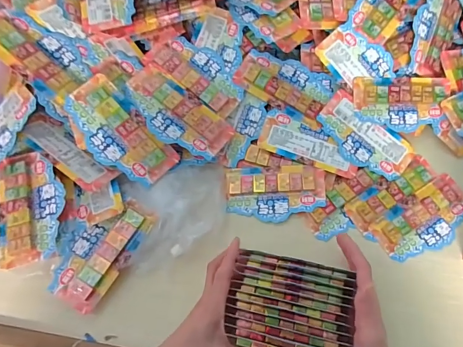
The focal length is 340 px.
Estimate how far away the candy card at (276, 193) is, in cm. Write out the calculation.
Endpoints: (227, 198), (325, 191)
Real size ≈ 13.9 cm
Size in pixels = √((325 − 227)² + (198 − 191)²) = 98 px
Distance from the camera = focal length × real size ÷ size in pixels = 340 × 13.9 ÷ 98 = 48.2 cm
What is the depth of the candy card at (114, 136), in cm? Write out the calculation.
Endpoints: (73, 91), (157, 180)
Real size ≈ 16.0 cm
Size in pixels = √((157 − 73)² + (180 − 91)²) = 122 px
Distance from the camera = focal length × real size ÷ size in pixels = 340 × 16.0 ÷ 122 = 44.6 cm
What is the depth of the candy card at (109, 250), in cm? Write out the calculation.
Endpoints: (135, 203), (65, 300)
Real size ≈ 15.1 cm
Size in pixels = √((135 − 65)² + (300 − 203)²) = 120 px
Distance from the camera = focal length × real size ÷ size in pixels = 340 × 15.1 ÷ 120 = 42.8 cm
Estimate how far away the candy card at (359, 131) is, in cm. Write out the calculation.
Endpoints: (324, 107), (403, 172)
Real size ≈ 14.8 cm
Size in pixels = √((403 − 324)² + (172 − 107)²) = 102 px
Distance from the camera = focal length × real size ÷ size in pixels = 340 × 14.8 ÷ 102 = 49.3 cm
